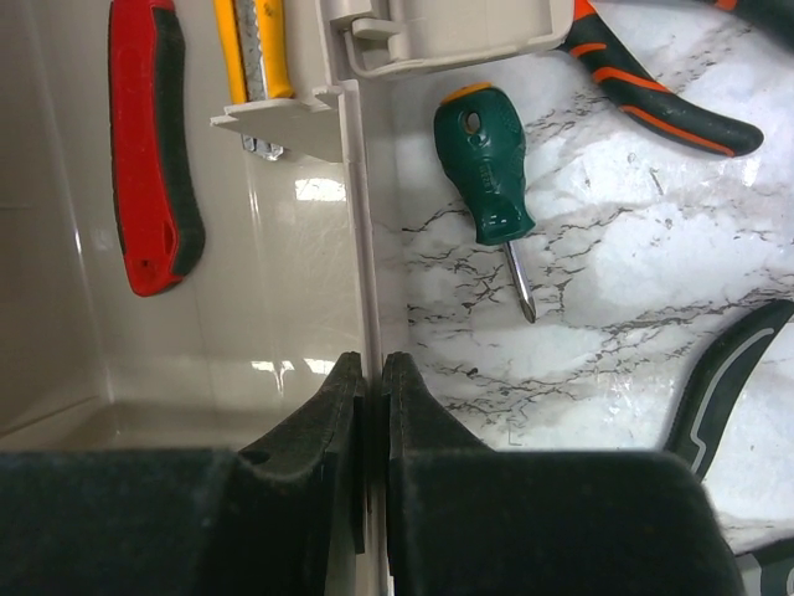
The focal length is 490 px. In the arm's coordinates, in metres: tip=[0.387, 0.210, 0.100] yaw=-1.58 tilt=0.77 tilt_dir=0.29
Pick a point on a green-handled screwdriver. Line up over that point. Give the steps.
Green-handled screwdriver: pixel (480, 145)
Spot straight below the gripper: (436, 317)
Gap right in the picture ~ 0.024 m
Gap up in the picture ~ 0.071 m
Picture right, in the arm's axes = (cos(yaw), sin(yaw)) = (cos(-1.58), sin(-1.58)) = (-0.009, -1.000)
Picture up, in the arm's axes = (-sin(yaw), cos(yaw)) = (1.000, -0.009)
Move = gap right * picture right + gap up * picture up = 0.024 * (-0.009, -1.000) + 0.071 * (1.000, -0.009) = (0.071, -0.025) m
New position = tip + move = (0.387, 0.210) + (0.071, -0.025) = (0.458, 0.185) m
Length of the move = sqrt(0.071**2 + (-0.025)**2) = 0.075 m
Lined up already (within 0.02 m)? 0.075 >= 0.02, so no
